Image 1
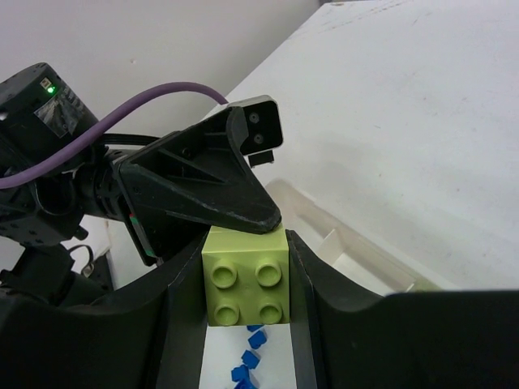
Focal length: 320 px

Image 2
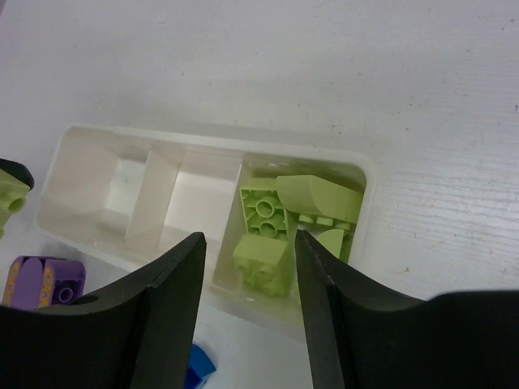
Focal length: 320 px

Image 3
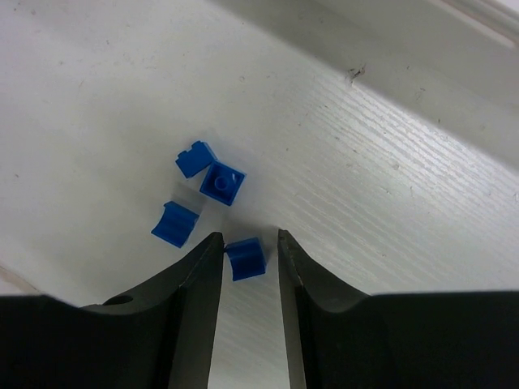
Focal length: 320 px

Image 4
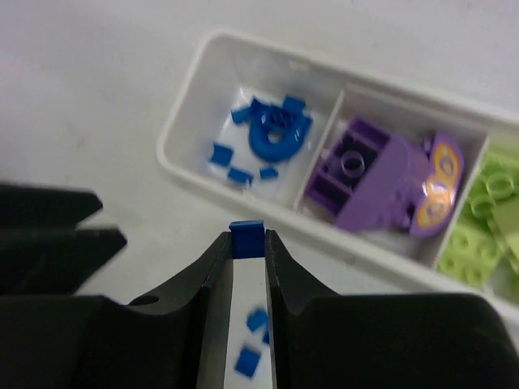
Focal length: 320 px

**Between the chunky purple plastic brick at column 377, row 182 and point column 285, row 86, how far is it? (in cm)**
10.7 cm

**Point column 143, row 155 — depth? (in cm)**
27.7 cm

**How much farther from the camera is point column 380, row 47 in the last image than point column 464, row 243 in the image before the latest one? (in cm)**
9.2 cm

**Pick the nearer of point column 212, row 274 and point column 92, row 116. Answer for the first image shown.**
Point column 212, row 274

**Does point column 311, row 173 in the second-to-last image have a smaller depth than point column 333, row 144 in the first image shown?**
Yes

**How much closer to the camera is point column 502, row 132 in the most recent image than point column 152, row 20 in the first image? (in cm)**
47.6 cm

